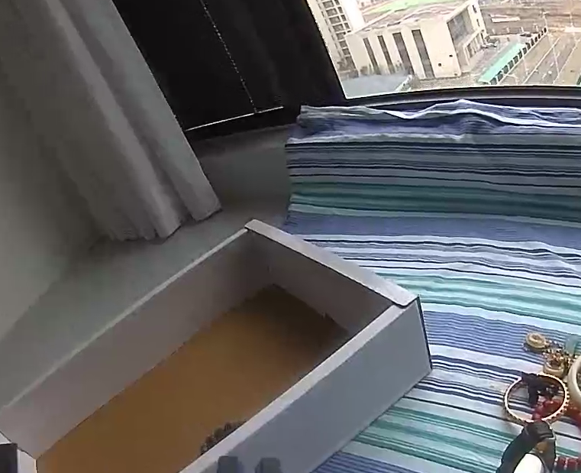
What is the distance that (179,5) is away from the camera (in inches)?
36.81

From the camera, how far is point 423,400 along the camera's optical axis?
1.442 ft

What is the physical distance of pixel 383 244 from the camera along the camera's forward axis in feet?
2.267

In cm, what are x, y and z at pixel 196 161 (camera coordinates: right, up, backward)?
(-19.5, 16.4, -98.2)

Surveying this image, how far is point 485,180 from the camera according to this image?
65.3cm

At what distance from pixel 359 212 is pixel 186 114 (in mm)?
581

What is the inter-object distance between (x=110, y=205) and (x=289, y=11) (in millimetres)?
595

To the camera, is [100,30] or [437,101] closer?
[437,101]

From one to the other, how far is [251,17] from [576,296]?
0.764 m

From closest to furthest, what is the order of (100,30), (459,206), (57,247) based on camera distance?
1. (459,206)
2. (100,30)
3. (57,247)

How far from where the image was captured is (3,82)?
972mm

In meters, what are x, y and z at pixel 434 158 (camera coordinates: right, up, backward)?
(0.218, 0.126, -0.693)

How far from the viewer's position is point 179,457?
18.73 inches

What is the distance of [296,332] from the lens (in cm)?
59.1

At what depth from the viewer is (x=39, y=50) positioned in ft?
2.725

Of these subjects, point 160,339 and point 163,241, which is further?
point 163,241

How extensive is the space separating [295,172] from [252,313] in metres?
0.315

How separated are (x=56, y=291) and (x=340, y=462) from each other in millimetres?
884

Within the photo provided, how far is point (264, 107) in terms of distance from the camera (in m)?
1.022

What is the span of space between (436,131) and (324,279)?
32.2 cm

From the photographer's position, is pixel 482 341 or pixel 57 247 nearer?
pixel 482 341

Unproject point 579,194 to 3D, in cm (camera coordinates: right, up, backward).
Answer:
(40.5, 8.1, -57.2)

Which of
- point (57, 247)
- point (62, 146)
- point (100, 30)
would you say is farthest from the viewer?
point (57, 247)
